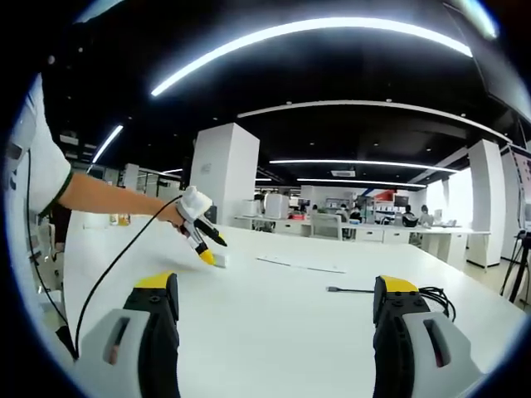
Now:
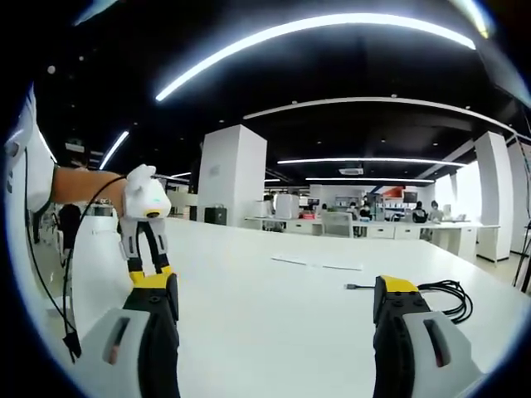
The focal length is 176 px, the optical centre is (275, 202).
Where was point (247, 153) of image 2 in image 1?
[239, 152]
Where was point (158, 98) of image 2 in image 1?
[153, 93]
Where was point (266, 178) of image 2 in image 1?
[257, 177]
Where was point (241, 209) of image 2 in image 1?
[230, 207]
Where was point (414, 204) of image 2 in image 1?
[404, 208]
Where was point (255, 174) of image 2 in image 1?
[247, 173]
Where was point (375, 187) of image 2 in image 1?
[366, 190]
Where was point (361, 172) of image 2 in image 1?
[353, 174]
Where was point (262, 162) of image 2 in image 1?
[254, 161]
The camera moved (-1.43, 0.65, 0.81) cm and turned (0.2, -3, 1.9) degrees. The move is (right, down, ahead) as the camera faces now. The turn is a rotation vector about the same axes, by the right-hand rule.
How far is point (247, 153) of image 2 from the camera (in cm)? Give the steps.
Match in image 1: (239, 152)
Lens distortion: small
With the camera's turn undone = (239, 152) rotated by (-0.2, 3, -1.9) degrees = (247, 154)
Shift in y = 154 - 153 = 1 px, too small to triangulate
Depth by eye ~ 348.5 cm
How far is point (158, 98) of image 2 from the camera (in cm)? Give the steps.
Match in image 1: (153, 93)
Lens distortion: too large to triangulate
Depth by eye ~ 192.6 cm
